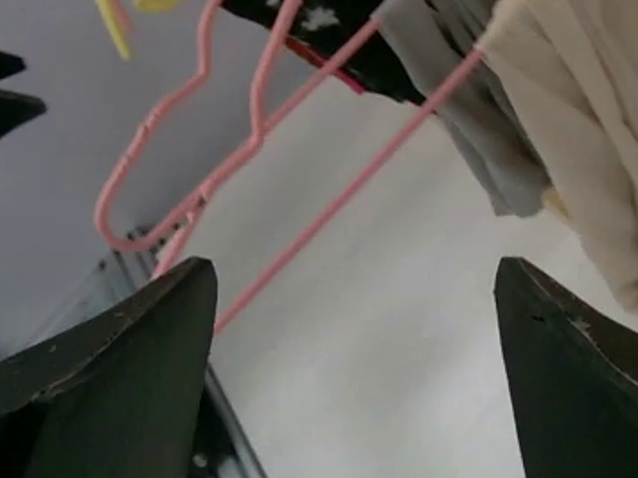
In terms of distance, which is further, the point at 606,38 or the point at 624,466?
the point at 606,38

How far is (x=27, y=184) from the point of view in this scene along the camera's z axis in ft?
3.058

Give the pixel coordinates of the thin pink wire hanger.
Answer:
[354,184]

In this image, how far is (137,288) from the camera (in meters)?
0.976

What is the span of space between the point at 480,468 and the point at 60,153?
0.646 m

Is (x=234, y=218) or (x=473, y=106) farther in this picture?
(x=234, y=218)

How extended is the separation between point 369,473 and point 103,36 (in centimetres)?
58.7

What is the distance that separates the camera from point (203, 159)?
40.63 inches

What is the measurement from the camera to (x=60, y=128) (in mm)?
905

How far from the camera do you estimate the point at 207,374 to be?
835 millimetres

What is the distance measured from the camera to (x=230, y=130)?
1.023 meters

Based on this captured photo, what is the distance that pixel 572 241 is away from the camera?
2.053 feet

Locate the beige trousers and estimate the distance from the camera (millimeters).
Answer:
(624, 94), 333 millimeters

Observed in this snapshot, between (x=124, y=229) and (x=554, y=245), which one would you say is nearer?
(x=554, y=245)

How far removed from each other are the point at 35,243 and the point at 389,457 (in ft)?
1.935

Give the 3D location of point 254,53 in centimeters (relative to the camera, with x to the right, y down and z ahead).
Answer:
(-8.9, -25.7, 96.3)

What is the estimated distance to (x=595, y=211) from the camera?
0.385 metres

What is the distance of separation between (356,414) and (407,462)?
74mm

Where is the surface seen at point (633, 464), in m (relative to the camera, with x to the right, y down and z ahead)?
(0.033, 0.024, 0.074)
